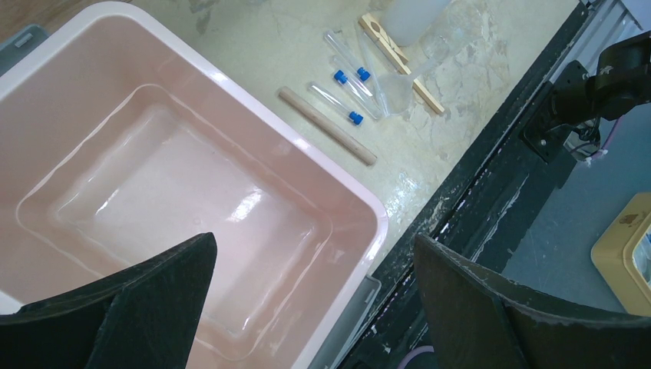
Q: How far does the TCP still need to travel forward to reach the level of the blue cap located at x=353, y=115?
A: roughly 28.2 centimeters
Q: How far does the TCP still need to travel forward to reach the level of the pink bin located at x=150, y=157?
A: roughly 18.7 centimeters
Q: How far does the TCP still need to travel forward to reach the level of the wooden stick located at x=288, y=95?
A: roughly 28.2 centimeters
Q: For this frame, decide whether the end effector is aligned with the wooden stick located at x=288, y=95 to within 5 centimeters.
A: no
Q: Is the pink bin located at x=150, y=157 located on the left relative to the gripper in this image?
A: yes
